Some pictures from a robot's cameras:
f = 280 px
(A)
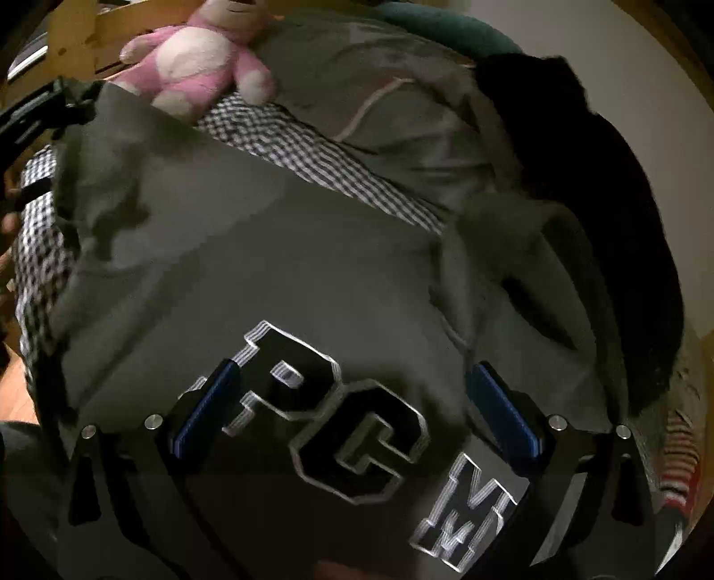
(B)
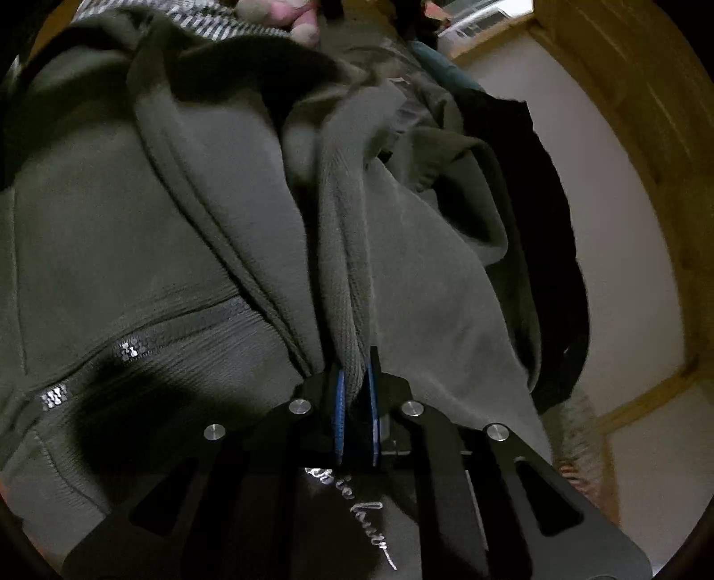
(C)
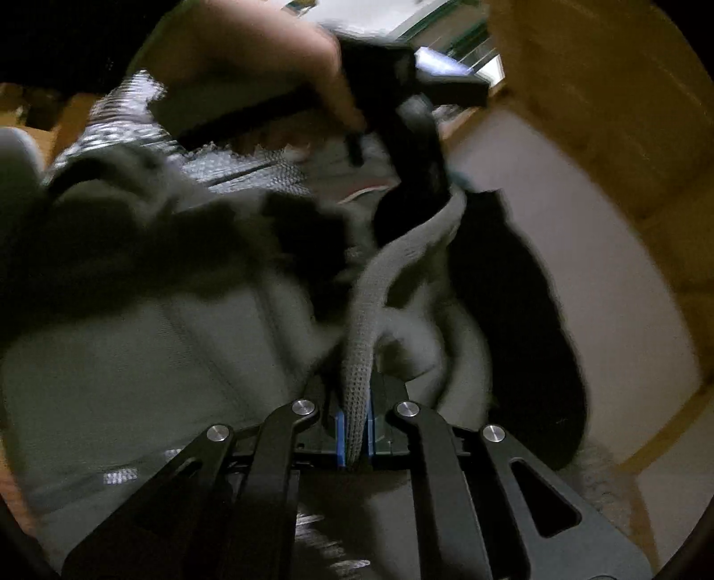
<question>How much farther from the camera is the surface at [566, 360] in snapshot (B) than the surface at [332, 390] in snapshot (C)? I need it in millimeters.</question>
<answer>235</answer>
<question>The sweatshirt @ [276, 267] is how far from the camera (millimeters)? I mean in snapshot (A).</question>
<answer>211</answer>
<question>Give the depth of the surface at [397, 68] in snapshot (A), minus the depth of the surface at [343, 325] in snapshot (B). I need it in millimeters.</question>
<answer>204</answer>
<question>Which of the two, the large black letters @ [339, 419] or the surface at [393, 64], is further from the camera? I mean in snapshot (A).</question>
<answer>surface at [393, 64]</answer>
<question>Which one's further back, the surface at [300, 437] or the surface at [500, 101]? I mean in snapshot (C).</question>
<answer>surface at [500, 101]</answer>
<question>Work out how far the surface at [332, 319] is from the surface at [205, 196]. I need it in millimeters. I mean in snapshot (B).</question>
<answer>77</answer>
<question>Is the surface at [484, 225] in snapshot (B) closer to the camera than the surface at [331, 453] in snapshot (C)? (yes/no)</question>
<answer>no</answer>
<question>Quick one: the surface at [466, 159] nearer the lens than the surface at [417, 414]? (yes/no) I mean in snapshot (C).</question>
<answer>no</answer>
